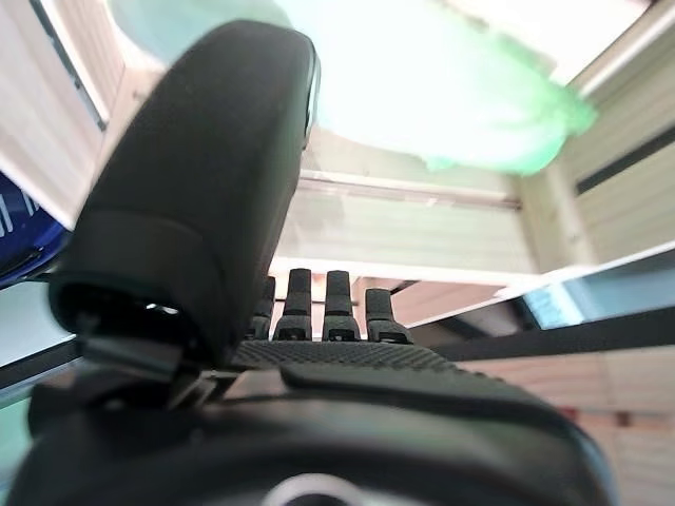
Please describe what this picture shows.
A black robotic hand with its thumb and fingers extended is seen up close in front of pale wooden slats, with a translucent green item above and a blue object at the left edge.

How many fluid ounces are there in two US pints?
Two US pints equal 32 US fluid ounces.

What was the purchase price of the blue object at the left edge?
The photo cannot tell.

Of the point at <443, 95> and the spot at pixel <660, 419>, which is a longer way from the camera?
spot at pixel <660, 419>

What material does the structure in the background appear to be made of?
Pale, light-coloured wood.

